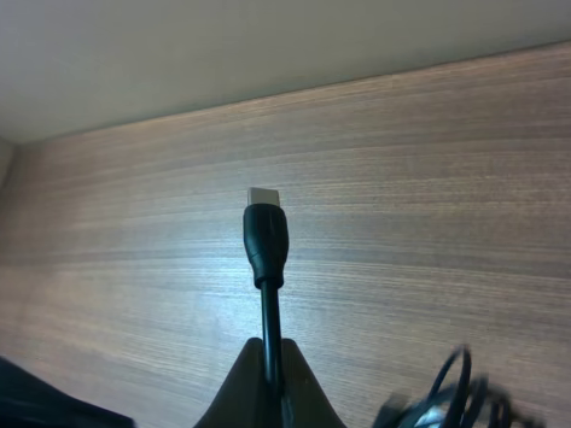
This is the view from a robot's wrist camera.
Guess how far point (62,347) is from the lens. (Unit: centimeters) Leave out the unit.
56.3
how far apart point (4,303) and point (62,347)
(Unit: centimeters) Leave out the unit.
20.4
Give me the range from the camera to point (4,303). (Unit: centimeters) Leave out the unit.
67.0
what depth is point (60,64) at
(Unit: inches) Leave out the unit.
22.5
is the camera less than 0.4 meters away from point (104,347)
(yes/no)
no
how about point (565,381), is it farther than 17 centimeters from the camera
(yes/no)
yes
